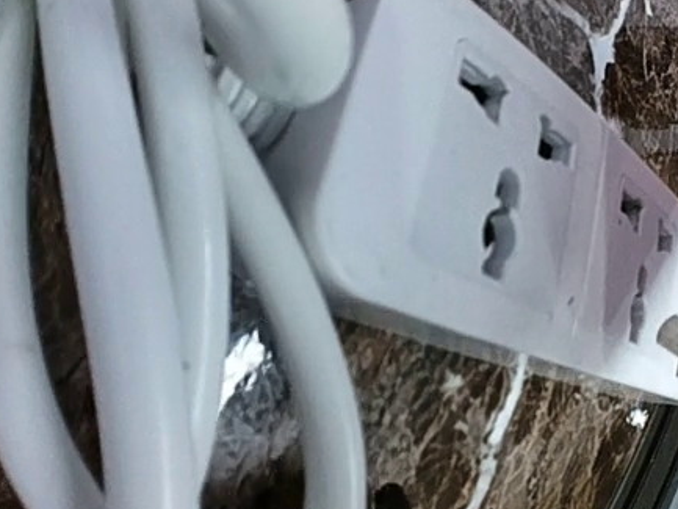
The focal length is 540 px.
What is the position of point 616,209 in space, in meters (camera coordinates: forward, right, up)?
(0.096, 0.054, 0.008)

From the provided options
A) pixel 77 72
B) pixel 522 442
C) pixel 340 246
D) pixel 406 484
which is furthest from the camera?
pixel 522 442

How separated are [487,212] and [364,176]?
0.02 m

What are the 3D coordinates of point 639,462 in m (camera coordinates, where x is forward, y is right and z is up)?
(0.165, 0.108, -0.078)

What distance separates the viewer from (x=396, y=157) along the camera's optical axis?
65 mm

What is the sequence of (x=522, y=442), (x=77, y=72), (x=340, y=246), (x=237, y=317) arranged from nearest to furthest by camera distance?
(x=77, y=72) < (x=340, y=246) < (x=237, y=317) < (x=522, y=442)

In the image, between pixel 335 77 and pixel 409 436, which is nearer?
pixel 335 77

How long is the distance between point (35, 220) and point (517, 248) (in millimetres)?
71

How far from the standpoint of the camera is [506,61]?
7.8 centimetres

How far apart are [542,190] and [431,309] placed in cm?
3.0

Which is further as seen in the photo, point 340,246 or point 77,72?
point 340,246

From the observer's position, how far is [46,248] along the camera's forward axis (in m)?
0.07

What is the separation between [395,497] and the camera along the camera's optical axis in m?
0.09

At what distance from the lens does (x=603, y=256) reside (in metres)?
0.09

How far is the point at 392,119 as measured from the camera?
65 mm

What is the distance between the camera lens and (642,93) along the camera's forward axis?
0.17 meters

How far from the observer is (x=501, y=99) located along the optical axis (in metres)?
0.08

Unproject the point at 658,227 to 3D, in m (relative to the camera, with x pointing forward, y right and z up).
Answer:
(0.109, 0.073, 0.005)

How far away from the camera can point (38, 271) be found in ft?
0.23

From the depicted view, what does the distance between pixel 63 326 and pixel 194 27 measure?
49 mm

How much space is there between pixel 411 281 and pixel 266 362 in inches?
1.34

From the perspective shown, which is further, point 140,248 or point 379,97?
point 379,97

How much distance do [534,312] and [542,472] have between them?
3.00 inches
